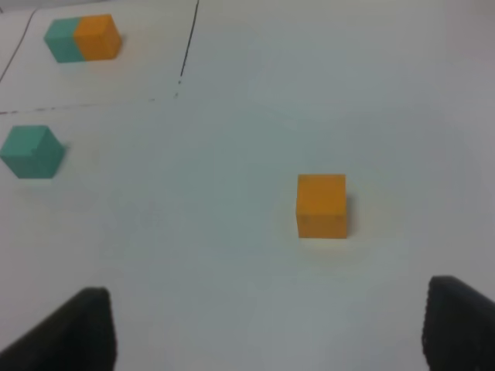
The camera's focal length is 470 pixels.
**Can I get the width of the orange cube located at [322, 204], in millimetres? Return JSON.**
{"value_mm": 39}

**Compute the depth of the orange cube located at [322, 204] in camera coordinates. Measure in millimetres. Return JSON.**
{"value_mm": 378}

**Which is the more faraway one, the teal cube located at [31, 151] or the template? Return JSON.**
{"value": "template"}

